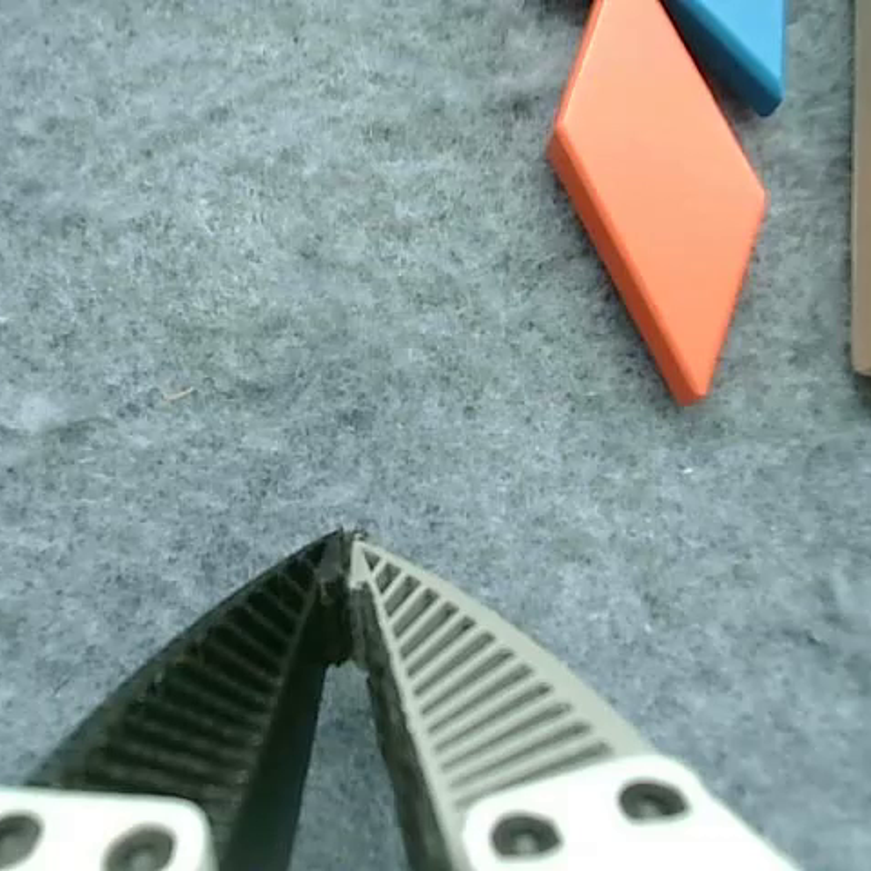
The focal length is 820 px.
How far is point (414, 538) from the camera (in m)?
0.13
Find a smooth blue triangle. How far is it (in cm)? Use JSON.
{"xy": [733, 37], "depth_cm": 12.9}
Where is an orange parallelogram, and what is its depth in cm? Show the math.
Pixel: (666, 191)
Edge pixels: (588, 230), (741, 150)
Size in pixels = sqrt((741 - 588)^2 + (230 - 150)^2) = 173 px
True size: about 2.6 cm
Depth = focal length * true size / size in pixels = 820 * 2.6 / 173 = 12.3 cm
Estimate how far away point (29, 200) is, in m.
0.14
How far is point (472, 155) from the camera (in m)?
0.14
